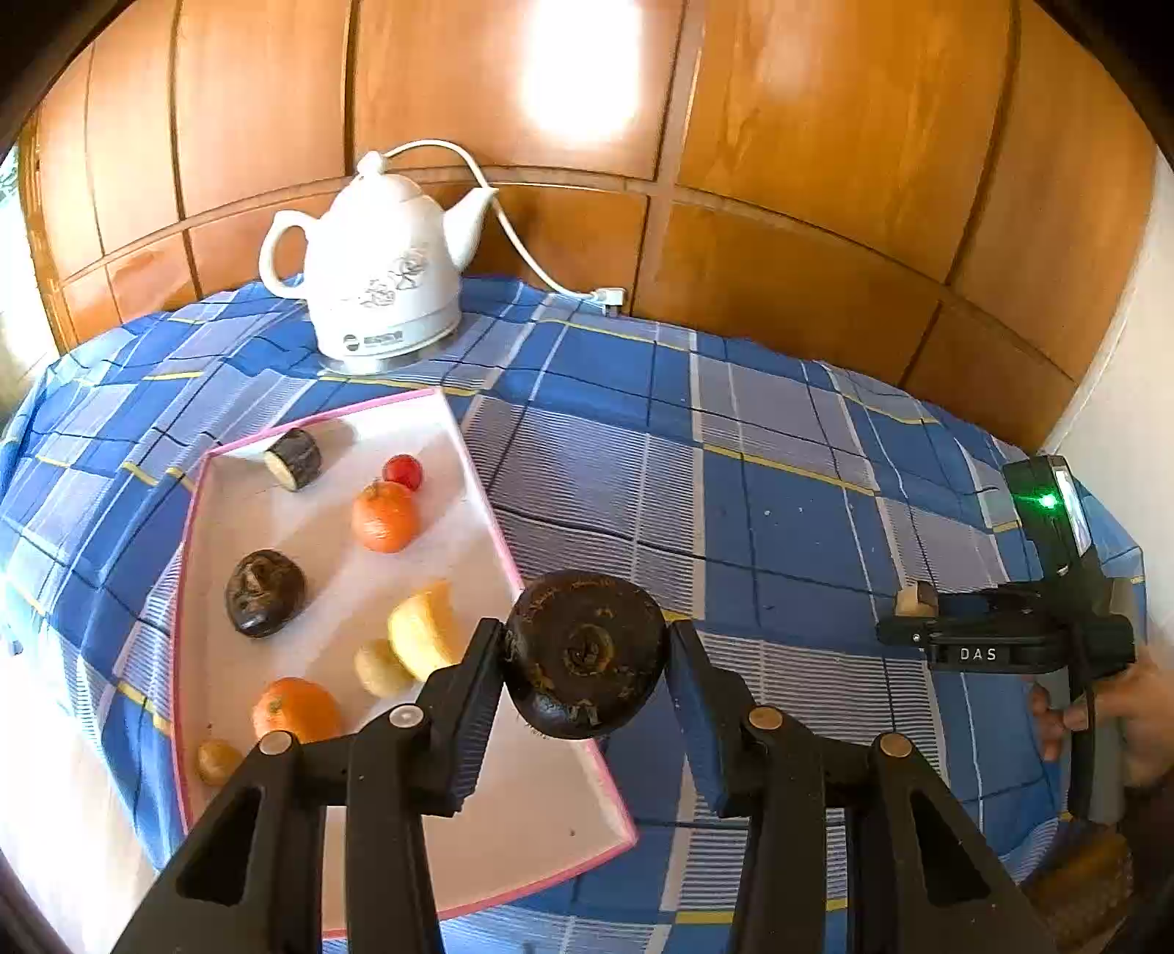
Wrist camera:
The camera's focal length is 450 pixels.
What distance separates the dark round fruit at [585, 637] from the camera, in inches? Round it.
4 inches
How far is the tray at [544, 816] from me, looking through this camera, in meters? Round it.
0.16 meters
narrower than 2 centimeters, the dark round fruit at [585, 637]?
no
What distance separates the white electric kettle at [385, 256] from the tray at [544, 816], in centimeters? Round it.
39 centimeters
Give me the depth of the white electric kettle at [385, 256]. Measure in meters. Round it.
0.30 meters
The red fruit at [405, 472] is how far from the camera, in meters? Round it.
0.25 meters
